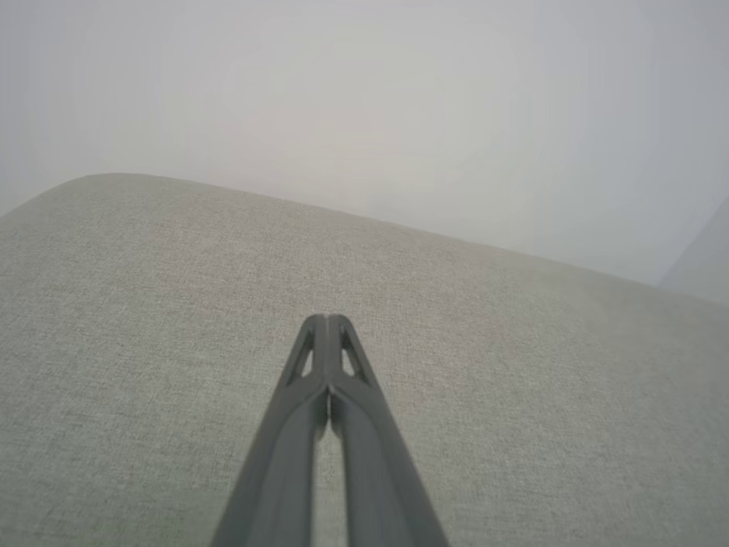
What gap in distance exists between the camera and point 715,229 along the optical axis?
830 mm

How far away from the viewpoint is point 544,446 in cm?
24.5

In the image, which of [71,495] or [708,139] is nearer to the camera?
[71,495]

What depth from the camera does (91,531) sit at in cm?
14.6

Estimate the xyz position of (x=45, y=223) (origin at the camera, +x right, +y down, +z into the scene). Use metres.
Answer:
(-0.294, -0.047, 0.325)

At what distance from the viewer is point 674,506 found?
236mm

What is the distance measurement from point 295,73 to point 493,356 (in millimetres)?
510

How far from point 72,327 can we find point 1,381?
0.160ft

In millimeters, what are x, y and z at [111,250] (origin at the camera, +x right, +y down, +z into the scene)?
(-213, -20, 305)

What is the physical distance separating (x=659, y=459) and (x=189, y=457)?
30.3 centimetres

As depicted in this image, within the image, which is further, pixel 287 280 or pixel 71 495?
pixel 287 280

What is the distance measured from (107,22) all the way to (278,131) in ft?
0.939

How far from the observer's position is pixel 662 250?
30.75 inches

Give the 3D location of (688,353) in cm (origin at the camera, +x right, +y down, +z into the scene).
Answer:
(32.0, 8.0, 38.7)

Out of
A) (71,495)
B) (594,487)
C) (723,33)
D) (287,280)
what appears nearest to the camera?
(71,495)

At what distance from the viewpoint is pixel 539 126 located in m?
0.645

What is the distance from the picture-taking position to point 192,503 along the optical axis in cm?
16.7

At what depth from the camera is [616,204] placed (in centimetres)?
72.4

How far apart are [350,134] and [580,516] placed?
0.578 metres

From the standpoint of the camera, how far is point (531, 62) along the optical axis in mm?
595

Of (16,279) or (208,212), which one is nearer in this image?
(16,279)

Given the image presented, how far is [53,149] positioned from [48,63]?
5.51 inches

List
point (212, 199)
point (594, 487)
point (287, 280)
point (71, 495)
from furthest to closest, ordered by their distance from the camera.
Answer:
point (212, 199)
point (287, 280)
point (594, 487)
point (71, 495)
